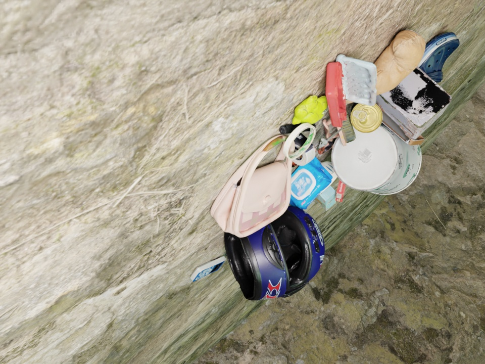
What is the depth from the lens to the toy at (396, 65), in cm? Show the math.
Opposite edges: (422, 37), (376, 93)
Actual span across the view ~ 16.8 cm
Span in pixels = sqrt((422 - 376)**2 + (93 - 37)**2) = 72 px
Focal length ~ 460 px
Depth = focal length * actual span / span in pixels = 460 * 16.8 / 72 = 107.3 cm
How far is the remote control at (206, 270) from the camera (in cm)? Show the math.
Opposite edges: (190, 277), (226, 259)
Actual span across the view ~ 11.6 cm
Span in pixels = sqrt((226 - 190)**2 + (277 - 259)**2) = 40 px
Depth = focal length * actual span / span in pixels = 460 * 11.6 / 40 = 133.4 cm
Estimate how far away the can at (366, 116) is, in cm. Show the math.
Opposite edges: (350, 117), (382, 117)
Actual span across the view ~ 8.1 cm
Span in pixels = 382 - 350 = 32 px
Depth = focal length * actual span / span in pixels = 460 * 8.1 / 32 = 116.4 cm
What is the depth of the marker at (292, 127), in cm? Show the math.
Opposite edges: (279, 133), (308, 128)
Actual span across the view ~ 6.3 cm
Span in pixels = sqrt((308 - 279)**2 + (133 - 128)**2) = 29 px
Depth = focal length * actual span / span in pixels = 460 * 6.3 / 29 = 99.9 cm
